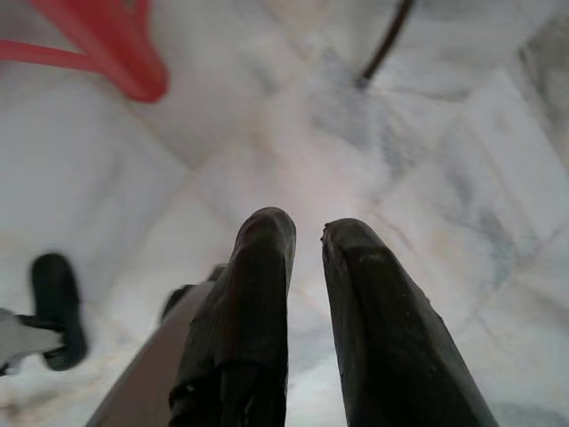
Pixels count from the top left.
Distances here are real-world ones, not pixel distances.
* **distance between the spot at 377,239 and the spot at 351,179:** 23.7 inches
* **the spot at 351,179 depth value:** 26.3 inches
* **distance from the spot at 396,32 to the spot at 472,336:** 23.3 inches
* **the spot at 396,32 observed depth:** 22.6 inches
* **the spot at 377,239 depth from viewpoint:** 3.1 inches
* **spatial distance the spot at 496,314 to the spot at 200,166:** 25.5 inches
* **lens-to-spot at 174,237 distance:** 25.1 inches
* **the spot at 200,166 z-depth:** 25.1 inches
